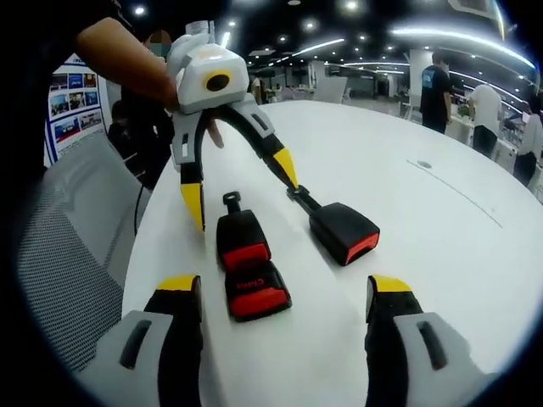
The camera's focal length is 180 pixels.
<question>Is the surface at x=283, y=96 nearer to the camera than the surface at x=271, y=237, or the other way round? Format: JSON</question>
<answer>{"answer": "surface at x=271, y=237"}</answer>
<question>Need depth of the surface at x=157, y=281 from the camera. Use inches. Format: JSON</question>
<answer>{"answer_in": 6.2}</answer>
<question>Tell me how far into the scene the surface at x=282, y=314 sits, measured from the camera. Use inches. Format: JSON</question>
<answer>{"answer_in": 5.1}</answer>
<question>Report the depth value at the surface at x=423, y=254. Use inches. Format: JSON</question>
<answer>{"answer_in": 5.8}</answer>
